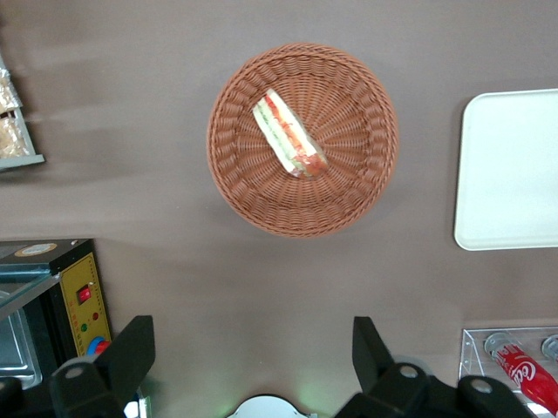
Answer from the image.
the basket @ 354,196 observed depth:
0.560 meters
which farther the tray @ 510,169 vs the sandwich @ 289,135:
the tray
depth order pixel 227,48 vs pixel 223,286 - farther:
pixel 223,286
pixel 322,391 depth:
0.699 meters
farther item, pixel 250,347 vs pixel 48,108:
pixel 250,347
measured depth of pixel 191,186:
0.598 meters
